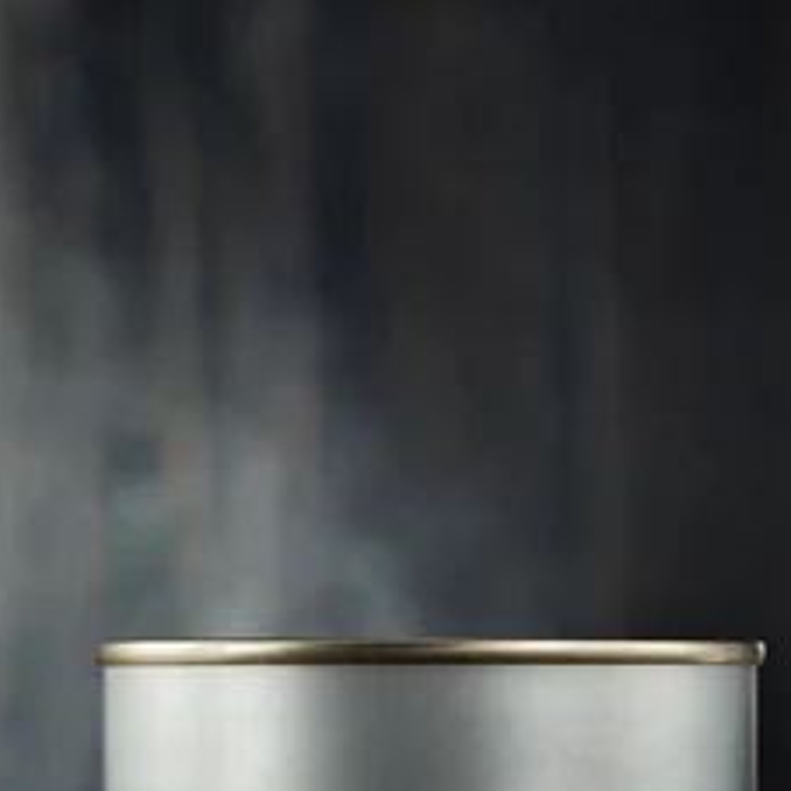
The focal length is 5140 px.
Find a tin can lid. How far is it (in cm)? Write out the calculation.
Pixel: (428, 652)
Edges: (99, 652), (757, 652)
Size in pixels = 757 − 99 = 658 px
True size ≈ 8.6 cm
Distance from the camera = focal length × true size / size in pixels = 5140 × 8.6 / 658 = 67.2 cm
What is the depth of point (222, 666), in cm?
67.6
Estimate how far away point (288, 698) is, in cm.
67.0
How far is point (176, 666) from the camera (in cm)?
68.3
